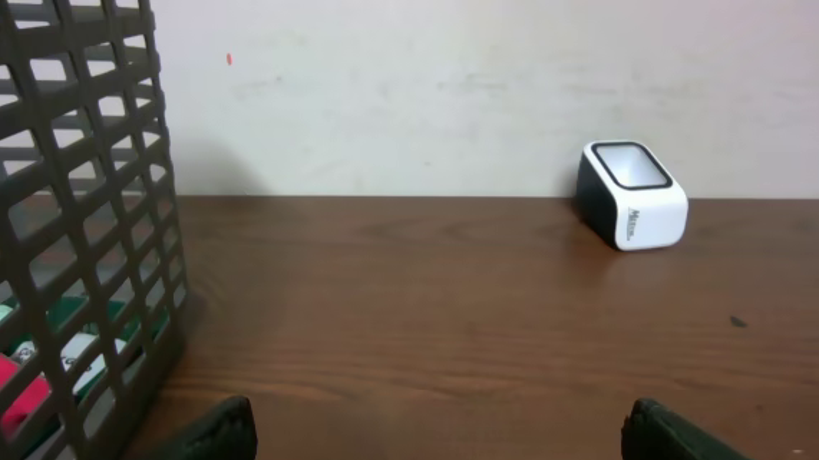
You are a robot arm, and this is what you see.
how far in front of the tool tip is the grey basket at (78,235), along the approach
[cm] approximately 12.5 cm
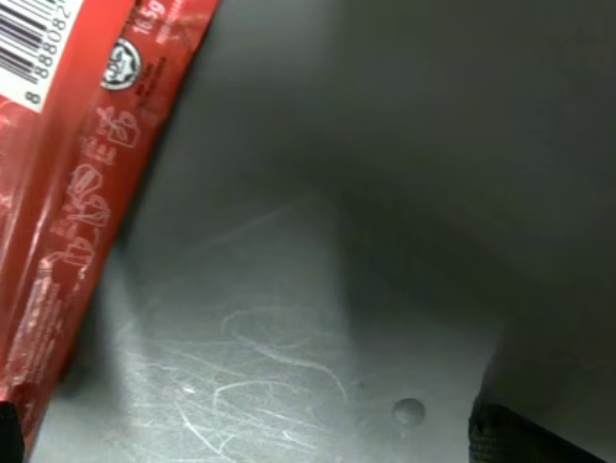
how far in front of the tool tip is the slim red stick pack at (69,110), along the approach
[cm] approximately 1.4 cm
